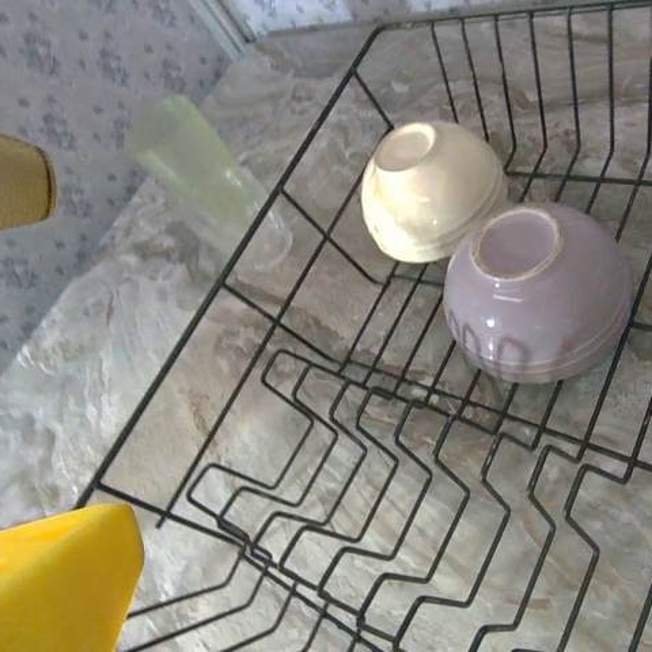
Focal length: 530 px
<question>How far does the hand need to go straight ahead to be even with the cream bowl at (435, 179)?
1: 30.0 centimetres
2: 14.9 centimetres</question>
<answer>1</answer>
<question>distance gripper fingertips→the lilac bowl at (537, 279)?
1: 13.4 centimetres
2: 20.8 centimetres</question>
<answer>2</answer>
<question>Is the target, the cream bowl at (435, 179), left or right of where the fingers are?
1: right
2: left</question>
<answer>1</answer>
<question>What vertical offset, in the gripper frame, lies between the cream bowl at (435, 179) and the gripper's approach axis, in centimeters?</question>
<answer>Up by 0.8 centimetres.</answer>
